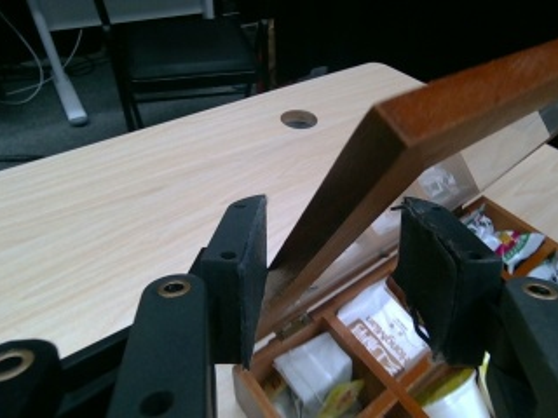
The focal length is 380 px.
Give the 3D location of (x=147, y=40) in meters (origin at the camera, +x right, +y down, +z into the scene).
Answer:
(-0.400, -0.514, 1.178)

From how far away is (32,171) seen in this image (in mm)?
407

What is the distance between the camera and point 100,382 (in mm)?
63

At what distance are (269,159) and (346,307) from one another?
232 mm

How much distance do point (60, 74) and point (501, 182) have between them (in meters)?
1.798

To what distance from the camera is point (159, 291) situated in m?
0.069

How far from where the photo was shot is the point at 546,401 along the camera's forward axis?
0.047 m

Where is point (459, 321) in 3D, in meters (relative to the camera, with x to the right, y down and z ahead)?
(0.035, 0.022, 0.071)

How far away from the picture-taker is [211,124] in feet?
1.604

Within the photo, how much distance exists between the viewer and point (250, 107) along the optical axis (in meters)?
0.525

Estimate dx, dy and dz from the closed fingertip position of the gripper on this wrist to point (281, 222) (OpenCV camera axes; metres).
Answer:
(-0.014, 0.005, 0.253)

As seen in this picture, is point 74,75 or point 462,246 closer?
point 462,246

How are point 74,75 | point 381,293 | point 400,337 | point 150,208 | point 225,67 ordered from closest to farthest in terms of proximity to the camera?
point 400,337 < point 381,293 < point 150,208 < point 225,67 < point 74,75

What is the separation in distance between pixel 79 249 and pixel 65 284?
3.6 centimetres

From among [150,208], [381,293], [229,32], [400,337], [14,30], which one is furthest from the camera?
[14,30]

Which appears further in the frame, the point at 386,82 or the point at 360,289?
the point at 386,82

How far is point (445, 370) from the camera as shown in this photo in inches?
8.83

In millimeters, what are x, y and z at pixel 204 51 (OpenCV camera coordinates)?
(-220, -472, 1146)

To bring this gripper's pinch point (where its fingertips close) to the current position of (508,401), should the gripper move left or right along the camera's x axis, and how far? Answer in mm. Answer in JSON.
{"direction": "right", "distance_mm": 20}

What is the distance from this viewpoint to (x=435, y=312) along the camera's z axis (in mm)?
78

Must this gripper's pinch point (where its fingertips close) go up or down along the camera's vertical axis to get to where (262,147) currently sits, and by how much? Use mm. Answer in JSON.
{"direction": "up", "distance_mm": 82}

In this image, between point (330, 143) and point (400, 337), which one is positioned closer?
point (400, 337)

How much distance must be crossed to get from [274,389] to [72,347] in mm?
150

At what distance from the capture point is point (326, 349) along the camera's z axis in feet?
0.750

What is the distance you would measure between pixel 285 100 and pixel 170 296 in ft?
1.662

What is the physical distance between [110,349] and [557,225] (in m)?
0.445

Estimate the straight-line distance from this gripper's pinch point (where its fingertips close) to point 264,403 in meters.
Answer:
0.130
